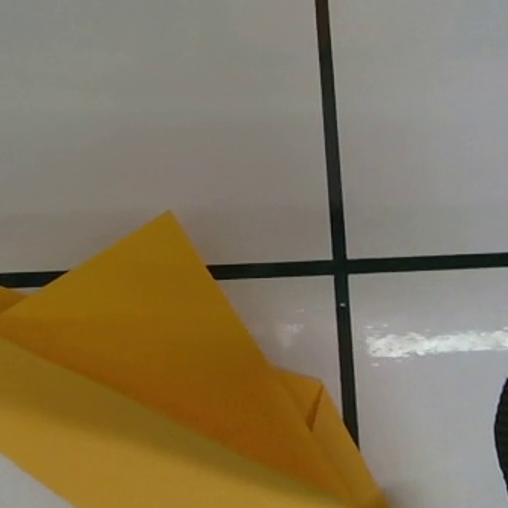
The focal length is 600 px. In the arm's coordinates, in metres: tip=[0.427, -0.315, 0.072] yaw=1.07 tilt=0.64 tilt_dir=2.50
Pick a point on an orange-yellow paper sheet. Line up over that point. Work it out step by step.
Orange-yellow paper sheet: pixel (138, 399)
Going straight down, the gripper lands at: (218, 361)
Error right in the image ≈ -0.020 m
Error up in the image ≈ -0.010 m
Image right, in the arm's axes = (cos(yaw), sin(yaw)) = (cos(1.07), sin(1.07)) = (0.480, 0.877)
Image up, in the arm's axes = (-sin(yaw), cos(yaw)) = (-0.877, 0.480)
Move = error right · image right + error up · image up = -0.020 · (0.480, 0.877) + (-0.010) · (-0.877, 0.480) = (-0.001, -0.022) m
Target = tip + move = (0.427, -0.315) + (-0.001, -0.022) = (0.426, -0.337) m
Length of the move = √((-0.001)² + (-0.022)²) = 0.022 m
Lined up already (within 0.02 m)? 0.022 ≥ 0.02, so no
